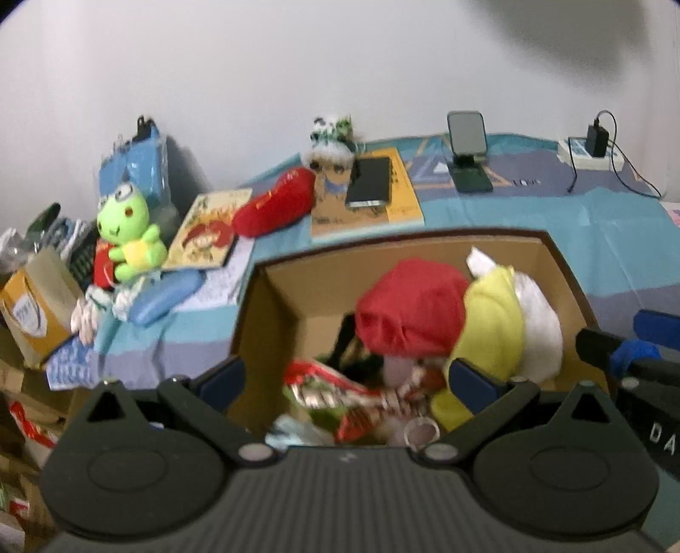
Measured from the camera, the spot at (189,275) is 47.5 centimetres away.
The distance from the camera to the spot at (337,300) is 36.2 centimetres.
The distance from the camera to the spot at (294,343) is 36.5 centimetres.
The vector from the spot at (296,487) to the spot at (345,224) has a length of 45.0 centimetres.
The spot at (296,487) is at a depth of 4.7 centimetres.
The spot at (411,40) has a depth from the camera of 43.4 centimetres.
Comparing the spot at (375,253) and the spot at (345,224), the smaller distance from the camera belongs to the spot at (375,253).
